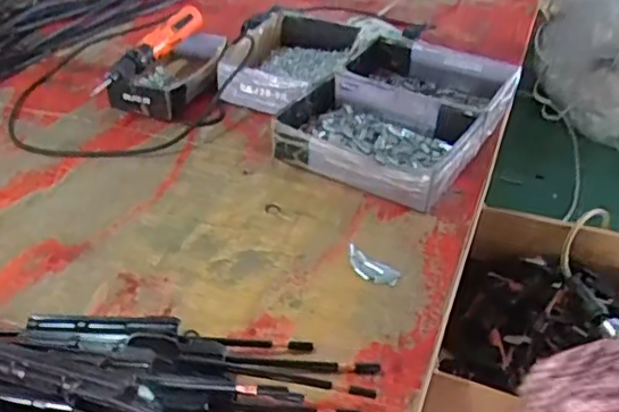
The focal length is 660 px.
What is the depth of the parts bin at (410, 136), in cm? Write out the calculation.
Edges: (290, 104), (465, 169)
Actual span ≈ 28.1 cm
Span in pixels = sqrt((465 - 290)^2 + (169 - 104)^2) = 187 px
Distance from the camera = focal length * actual span / span in pixels = 660 * 28.1 / 187 = 99.2 cm
